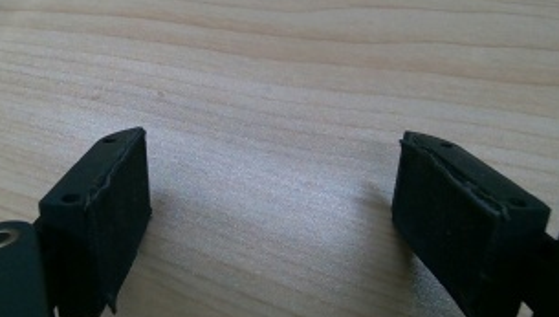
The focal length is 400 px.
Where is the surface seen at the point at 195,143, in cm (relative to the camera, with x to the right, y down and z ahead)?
(-2.5, -0.4, 11.4)

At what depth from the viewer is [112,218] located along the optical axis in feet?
0.232

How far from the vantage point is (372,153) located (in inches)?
4.66

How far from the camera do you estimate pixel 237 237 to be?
10.4cm

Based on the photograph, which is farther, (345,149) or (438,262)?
(345,149)

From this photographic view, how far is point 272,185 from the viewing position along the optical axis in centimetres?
11.1

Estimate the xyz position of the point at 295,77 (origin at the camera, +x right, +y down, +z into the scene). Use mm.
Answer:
(5, -26, 128)

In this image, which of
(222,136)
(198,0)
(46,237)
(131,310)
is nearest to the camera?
(46,237)

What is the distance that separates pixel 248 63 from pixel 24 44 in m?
0.075

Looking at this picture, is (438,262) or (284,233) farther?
(284,233)

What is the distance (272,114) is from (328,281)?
0.164ft

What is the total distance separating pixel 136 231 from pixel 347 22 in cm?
10.0

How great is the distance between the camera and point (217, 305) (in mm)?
96

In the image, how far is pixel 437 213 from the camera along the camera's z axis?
0.264 feet

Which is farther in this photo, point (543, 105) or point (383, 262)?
point (543, 105)

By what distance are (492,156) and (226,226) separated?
7.9 centimetres

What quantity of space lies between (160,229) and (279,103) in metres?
0.052

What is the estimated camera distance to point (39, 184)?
0.341 feet

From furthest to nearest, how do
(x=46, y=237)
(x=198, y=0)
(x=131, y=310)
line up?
(x=198, y=0), (x=131, y=310), (x=46, y=237)

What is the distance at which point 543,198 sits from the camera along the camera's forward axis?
0.117 meters

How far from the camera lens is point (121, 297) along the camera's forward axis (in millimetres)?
94

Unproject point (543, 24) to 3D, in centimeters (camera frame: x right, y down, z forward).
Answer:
(9.3, -4.7, 14.8)

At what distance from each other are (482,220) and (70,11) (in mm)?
139
